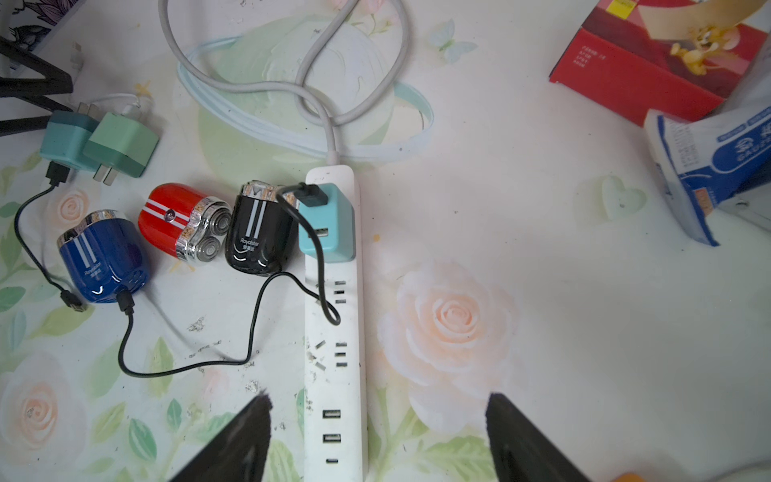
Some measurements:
Prompt: What vertical correction in the tool frame aligns the tool tip with the teal adapter near 70,127 (inches)? Just the number. Count down as positive.
Response: -2.9

Prompt: Which is closer to the manipulator's fingertips, the white power strip near 335,385 or the blue shaver near 100,248?
Response: white power strip

Prompt: lateral offset of the teal adapter near 70,127 from the gripper fingers (inches)? Just the number. Use signs: + is right.
Response: -11.5

